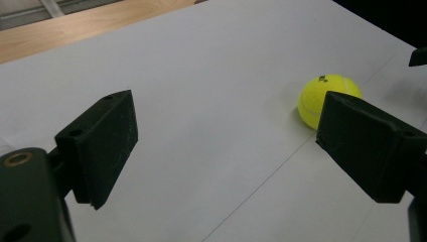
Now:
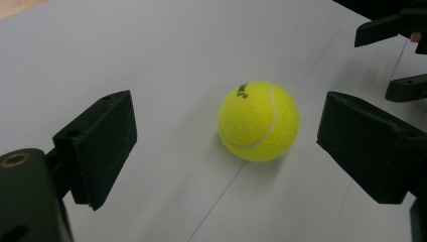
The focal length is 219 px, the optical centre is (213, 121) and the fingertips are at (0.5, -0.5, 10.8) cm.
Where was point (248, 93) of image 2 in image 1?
[328, 79]
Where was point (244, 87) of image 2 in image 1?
[324, 76]
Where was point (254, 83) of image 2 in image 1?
[331, 74]
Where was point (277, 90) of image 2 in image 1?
[349, 80]
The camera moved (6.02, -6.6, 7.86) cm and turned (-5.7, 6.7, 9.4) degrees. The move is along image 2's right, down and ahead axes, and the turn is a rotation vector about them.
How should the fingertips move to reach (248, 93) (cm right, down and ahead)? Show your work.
In image 1: (328, 79)
Lens distortion: small
Without the rotation = (328, 79) rotated by (5.7, -6.7, -9.4) degrees = (290, 43)
Parallax in y = 43 - 93 = -50 px
Pixels from centre = 43 - 121 = -78 px
Depth = (focal length * move down - pixels from centre * move ahead) / parallax = (219 * (-6.6) - (-78) * 7.86) / (-50) = (-1445.4 - (-613.08)) / (-50) = -832.32 / (-50) = 16.6 cm
Right of the camera = (x - centre x) * depth / focal length = (248 - 213) * 16.6 / 219 = 2.7 cm
Down from the camera = (y - centre y) * depth / focal length = (93 - 121) * 16.6 / 219 = -2.1 cm
Offset = (right, down, depth) - fingertips = (2.7, -2.1, 16.6) - (0.5, -0.5, 10.8) = (2.2, -1.6, 5.8) cm
Is that point where the fingertips would close? no
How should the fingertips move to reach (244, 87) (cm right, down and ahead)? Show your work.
In image 1: (324, 76)
Lens distortion: small
Without the rotation = (324, 76) rotated by (5.7, -6.7, -9.4) degrees = (286, 40)
Parallax in y = 40 - 87 = -47 px
Pixels from centre = 40 - 121 = -81 px
Depth = (focal length * move down - pixels from centre * move ahead) / parallax = (219 * (-6.6) - (-81) * 7.86) / (-47) = (-1445.4 - (-636.66)) / (-47) = -808.74 / (-47) = 17.2 cm
Right of the camera = (x - centre x) * depth / focal length = (244 - 213) * 17.2 / 219 = 2.4 cm
Down from the camera = (y - centre y) * depth / focal length = (87 - 121) * 17.2 / 219 = -2.7 cm
Offset = (right, down, depth) - fingertips = (2.4, -2.7, 17.2) - (0.5, -0.5, 10.8) = (1.9, -2.2, 6.4) cm
Is that point where the fingertips would close? no
